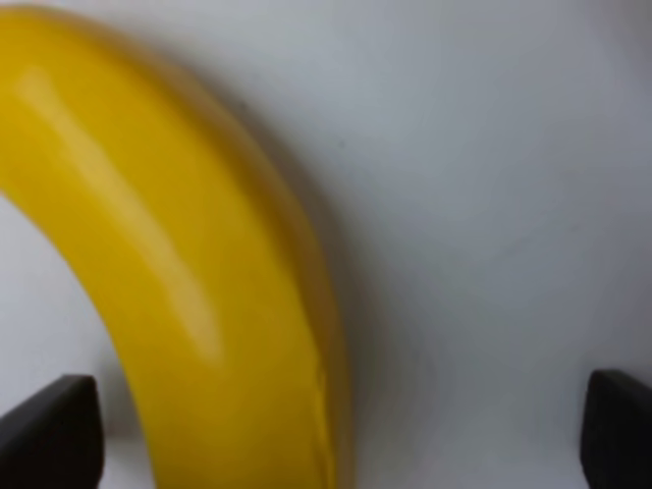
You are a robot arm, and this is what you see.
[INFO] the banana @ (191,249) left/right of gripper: Left
